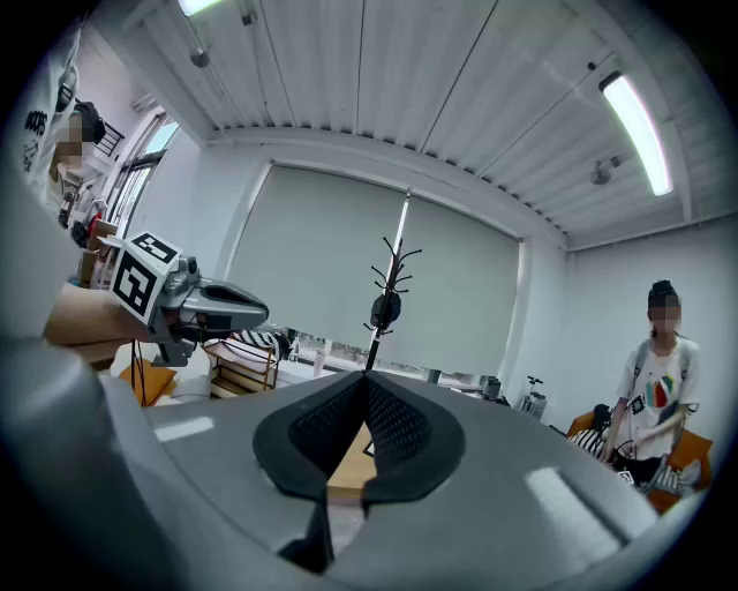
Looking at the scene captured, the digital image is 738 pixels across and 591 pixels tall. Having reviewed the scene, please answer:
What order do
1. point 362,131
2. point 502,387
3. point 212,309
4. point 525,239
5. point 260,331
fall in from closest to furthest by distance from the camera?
point 212,309
point 260,331
point 362,131
point 502,387
point 525,239

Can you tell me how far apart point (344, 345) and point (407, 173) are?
6.612 feet

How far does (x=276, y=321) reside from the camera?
5.425ft

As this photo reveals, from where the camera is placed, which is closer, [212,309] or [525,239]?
[212,309]

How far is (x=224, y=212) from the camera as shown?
1.479 m

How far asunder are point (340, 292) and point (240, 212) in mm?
1440

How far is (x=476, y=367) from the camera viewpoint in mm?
1804

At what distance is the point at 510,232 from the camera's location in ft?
6.219

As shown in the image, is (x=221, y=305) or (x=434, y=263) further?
(x=434, y=263)

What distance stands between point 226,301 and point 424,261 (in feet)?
6.015

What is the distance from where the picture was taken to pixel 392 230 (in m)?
1.801

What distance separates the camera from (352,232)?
1765 mm

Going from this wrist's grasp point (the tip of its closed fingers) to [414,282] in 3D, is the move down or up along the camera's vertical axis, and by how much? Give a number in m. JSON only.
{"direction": "up", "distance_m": 0.123}

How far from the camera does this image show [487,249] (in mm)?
1889

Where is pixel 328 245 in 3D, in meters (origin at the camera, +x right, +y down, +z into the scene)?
(-0.424, -0.450, 1.738)

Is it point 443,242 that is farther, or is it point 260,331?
point 443,242

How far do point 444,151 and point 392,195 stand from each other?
28.98 inches

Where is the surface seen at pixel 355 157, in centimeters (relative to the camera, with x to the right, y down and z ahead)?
(-14.8, -144.5, 164.7)

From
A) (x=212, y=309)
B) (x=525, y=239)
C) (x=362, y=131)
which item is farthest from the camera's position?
(x=525, y=239)

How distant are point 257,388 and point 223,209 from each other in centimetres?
191.8

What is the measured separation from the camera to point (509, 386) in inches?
63.52

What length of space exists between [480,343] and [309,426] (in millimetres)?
2297

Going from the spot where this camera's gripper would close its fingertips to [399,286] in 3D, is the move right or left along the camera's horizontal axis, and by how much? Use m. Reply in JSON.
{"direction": "right", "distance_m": 0.320}

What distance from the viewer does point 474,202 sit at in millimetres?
1738

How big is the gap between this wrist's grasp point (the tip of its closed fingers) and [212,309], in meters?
0.183

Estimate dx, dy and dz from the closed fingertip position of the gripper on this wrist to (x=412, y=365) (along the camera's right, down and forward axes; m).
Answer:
(0.467, 0.765, 1.638)

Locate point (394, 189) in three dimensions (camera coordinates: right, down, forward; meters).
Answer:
(0.294, -1.135, 1.828)
